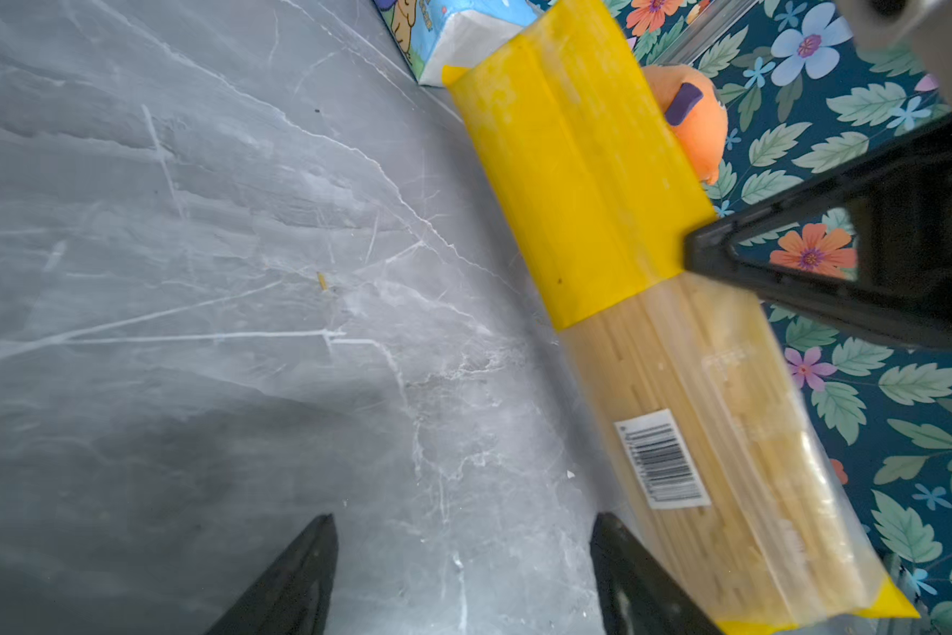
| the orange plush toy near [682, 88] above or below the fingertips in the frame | above |
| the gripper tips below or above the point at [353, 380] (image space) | below |
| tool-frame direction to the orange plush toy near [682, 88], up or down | up |
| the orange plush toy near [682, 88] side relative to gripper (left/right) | right |
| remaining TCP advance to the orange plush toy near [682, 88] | 0.301 meters |
